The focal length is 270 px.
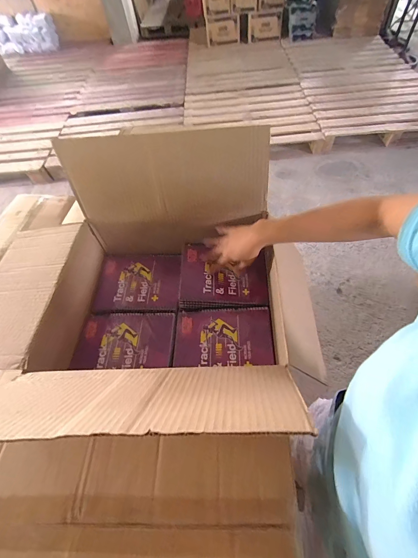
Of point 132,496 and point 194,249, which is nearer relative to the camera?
point 132,496

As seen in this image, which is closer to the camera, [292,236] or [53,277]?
[292,236]

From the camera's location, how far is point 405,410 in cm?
21.7

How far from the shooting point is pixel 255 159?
0.56 meters

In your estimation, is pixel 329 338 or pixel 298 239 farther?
pixel 329 338

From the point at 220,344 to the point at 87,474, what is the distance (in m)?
0.30

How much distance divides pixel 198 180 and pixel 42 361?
455 mm

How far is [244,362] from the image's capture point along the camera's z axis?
0.54 metres

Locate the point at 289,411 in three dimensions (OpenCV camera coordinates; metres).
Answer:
(0.082, 0.134, 0.271)

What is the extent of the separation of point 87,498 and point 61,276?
0.39 m

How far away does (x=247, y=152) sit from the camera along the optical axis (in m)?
0.55

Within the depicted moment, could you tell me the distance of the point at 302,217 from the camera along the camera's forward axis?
48.4 centimetres

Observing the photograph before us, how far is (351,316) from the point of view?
1.77 m

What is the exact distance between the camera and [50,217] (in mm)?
1184

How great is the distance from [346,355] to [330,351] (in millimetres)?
91

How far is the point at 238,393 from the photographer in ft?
1.05

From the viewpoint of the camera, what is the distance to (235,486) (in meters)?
0.34

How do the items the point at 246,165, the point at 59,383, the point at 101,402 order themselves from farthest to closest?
the point at 246,165 → the point at 59,383 → the point at 101,402

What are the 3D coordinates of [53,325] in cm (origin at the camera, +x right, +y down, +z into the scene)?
(-29.4, 8.7, 52.7)

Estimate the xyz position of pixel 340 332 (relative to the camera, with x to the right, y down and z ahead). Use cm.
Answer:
(86.1, 34.4, 171.9)

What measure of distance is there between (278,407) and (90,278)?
0.53m

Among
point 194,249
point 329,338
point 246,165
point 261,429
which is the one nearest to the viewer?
point 261,429

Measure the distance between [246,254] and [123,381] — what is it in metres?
0.32
